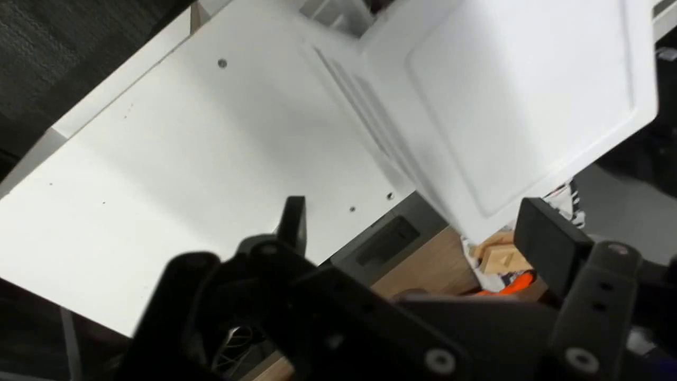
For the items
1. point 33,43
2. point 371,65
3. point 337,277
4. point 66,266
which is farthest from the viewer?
point 33,43

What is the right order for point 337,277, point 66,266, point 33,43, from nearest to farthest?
point 337,277, point 66,266, point 33,43

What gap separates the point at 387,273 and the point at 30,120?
100.5 cm

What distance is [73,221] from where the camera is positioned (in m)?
0.375

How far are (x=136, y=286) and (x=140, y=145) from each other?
0.169m

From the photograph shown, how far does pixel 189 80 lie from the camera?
1.132ft

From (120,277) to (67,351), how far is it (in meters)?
1.016

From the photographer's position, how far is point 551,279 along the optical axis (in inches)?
5.32

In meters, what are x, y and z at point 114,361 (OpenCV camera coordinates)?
(-0.751, 0.564, 1.294)

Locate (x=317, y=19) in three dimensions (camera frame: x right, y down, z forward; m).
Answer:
(-0.017, -0.128, 0.287)

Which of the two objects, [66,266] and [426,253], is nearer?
[66,266]

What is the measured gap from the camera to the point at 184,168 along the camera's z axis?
15.07 inches

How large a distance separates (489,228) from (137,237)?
1.127 ft

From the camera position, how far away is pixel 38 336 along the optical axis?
51.38 inches

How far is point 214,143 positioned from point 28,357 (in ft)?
4.658

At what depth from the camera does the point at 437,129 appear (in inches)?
9.65

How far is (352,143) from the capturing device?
0.427 metres

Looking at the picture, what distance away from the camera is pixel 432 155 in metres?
0.256

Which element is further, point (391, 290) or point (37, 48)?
point (37, 48)

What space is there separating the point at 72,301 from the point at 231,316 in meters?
0.402

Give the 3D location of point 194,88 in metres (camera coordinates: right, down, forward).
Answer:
(-0.131, -0.094, 0.350)

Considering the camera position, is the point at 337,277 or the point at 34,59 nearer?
the point at 337,277

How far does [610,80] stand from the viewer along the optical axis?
0.267 m
